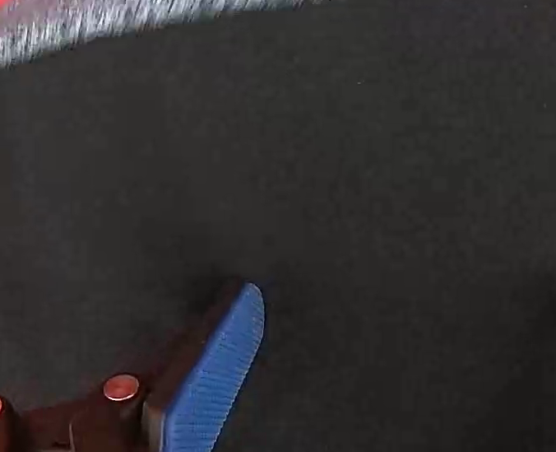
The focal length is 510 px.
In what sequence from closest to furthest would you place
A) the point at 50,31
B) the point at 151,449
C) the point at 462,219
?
the point at 151,449 < the point at 462,219 < the point at 50,31

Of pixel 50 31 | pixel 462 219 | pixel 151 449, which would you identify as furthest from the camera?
pixel 50 31

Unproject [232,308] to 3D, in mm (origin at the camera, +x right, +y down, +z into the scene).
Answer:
(-11, 19, 116)

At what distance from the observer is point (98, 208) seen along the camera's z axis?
0.185m

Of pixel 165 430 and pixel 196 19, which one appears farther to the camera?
pixel 196 19

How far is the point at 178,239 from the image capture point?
17.2 cm

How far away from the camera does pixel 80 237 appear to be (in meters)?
0.189

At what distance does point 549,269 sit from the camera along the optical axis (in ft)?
0.412

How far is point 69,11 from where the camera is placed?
0.613 feet

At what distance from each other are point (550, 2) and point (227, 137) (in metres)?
0.110

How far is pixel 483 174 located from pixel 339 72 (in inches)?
2.09

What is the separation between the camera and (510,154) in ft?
0.424

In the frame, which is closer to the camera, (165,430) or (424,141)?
(165,430)

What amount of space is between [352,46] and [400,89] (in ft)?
0.068

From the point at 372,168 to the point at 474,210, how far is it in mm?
32

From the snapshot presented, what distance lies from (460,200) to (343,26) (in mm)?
64

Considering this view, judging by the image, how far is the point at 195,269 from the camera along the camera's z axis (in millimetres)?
170

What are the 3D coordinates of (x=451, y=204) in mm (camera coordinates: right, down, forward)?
(49, -6, 136)

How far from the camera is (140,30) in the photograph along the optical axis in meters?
0.174

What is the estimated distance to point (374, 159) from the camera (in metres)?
0.144

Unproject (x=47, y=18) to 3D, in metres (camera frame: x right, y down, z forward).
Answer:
(-0.106, -0.082, 0.192)

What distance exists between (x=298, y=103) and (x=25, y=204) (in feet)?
0.424
